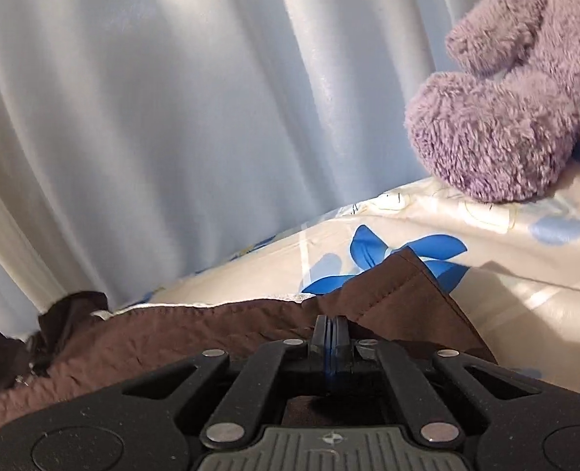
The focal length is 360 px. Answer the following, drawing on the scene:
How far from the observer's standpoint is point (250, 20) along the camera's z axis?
31.7cm

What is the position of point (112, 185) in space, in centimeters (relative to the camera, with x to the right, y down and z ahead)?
(-21.9, -6.2, 40.6)

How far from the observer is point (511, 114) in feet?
0.557

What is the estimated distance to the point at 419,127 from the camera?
21.9cm

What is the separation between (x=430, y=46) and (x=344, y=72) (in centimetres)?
9.9

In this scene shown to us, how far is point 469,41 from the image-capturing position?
234 mm

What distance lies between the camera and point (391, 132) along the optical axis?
389 millimetres

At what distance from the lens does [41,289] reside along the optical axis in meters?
0.424

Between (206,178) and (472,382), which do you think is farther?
(206,178)

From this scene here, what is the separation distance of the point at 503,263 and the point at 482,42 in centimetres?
19.2

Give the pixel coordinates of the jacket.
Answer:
(182, 340)

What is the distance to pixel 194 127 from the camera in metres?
0.380

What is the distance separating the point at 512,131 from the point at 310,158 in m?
0.259

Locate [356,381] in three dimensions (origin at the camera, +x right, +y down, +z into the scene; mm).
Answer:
(17, 39, 89)

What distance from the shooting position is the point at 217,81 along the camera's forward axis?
1.159 feet

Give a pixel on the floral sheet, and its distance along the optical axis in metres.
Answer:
(548, 301), 0.118 metres

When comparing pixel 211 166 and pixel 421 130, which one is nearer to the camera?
pixel 421 130

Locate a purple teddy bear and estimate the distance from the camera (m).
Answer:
(572,71), 0.186 m

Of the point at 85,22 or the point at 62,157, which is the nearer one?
the point at 85,22

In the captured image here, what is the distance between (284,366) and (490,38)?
0.279 meters
